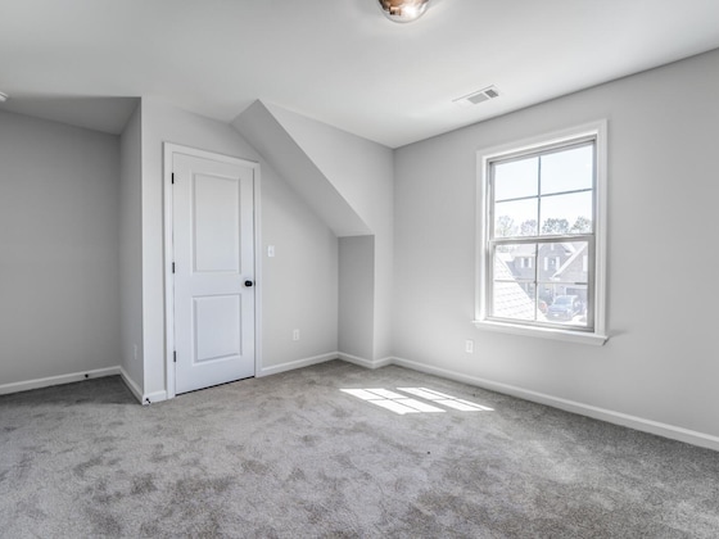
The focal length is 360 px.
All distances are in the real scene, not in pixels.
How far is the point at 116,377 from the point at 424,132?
155 inches

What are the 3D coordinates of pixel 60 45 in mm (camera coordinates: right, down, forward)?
(-1747, -1317, 2193)

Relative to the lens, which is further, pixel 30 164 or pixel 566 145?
pixel 30 164

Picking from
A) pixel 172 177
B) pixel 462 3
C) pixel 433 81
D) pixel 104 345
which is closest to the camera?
pixel 462 3

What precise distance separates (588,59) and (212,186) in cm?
306

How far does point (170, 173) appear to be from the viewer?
3.05 meters

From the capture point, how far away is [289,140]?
3.23 meters

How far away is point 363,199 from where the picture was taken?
3.75 meters

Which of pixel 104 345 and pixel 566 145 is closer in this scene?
pixel 566 145

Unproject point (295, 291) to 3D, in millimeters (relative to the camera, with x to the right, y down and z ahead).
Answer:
(-685, 245, 3948)

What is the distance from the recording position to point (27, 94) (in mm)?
2878

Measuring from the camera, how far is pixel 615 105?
8.03ft

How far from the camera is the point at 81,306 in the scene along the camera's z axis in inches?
144

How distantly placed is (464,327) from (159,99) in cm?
327

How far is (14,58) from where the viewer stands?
2341 millimetres

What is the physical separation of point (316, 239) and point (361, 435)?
2.31 m

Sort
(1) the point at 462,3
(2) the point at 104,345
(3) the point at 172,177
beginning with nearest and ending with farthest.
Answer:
(1) the point at 462,3
(3) the point at 172,177
(2) the point at 104,345

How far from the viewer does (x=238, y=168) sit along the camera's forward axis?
3482mm

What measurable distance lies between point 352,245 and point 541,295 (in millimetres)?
2080

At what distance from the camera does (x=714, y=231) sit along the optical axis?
6.78 feet

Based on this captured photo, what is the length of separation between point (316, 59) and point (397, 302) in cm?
251

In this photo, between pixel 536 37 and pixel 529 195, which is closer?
pixel 536 37

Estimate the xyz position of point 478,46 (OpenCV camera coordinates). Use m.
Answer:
(0.72, -1.34, 2.12)
